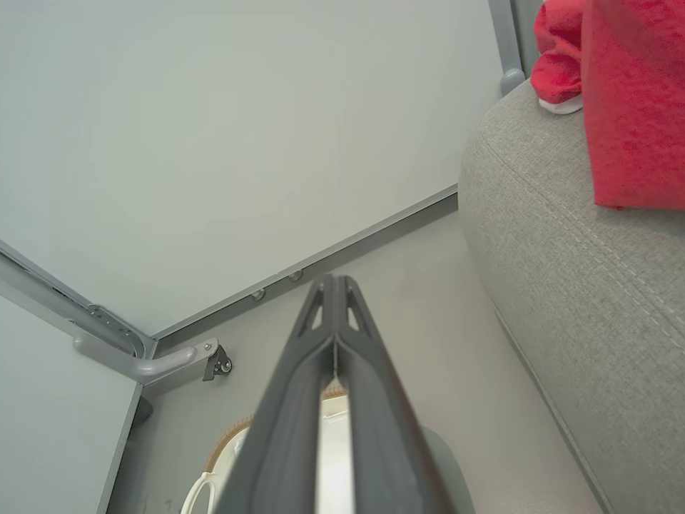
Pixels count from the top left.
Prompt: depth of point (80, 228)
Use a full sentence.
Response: Point (80, 228) appears at a camera distance of 65.6cm.

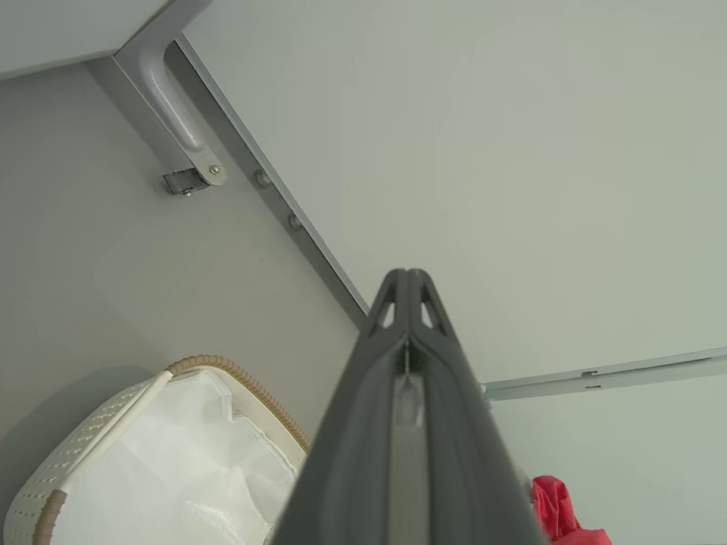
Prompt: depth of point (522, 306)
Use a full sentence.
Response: Point (522, 306) appears at a camera distance of 74.3cm.

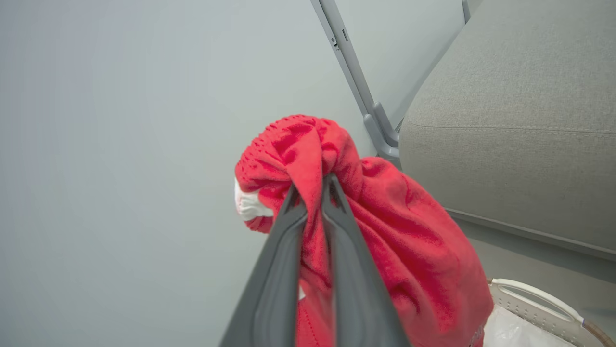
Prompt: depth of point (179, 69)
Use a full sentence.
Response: Point (179, 69) appears at a camera distance of 43.2cm.

